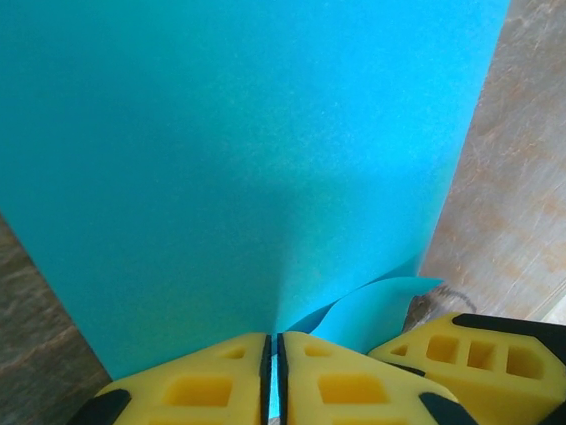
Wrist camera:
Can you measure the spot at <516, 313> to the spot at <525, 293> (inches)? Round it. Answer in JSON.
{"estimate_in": 2}

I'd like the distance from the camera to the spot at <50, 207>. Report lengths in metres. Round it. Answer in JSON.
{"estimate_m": 0.04}

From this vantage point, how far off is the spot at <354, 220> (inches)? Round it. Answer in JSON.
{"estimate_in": 4}

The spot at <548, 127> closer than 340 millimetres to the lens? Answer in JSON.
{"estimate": true}

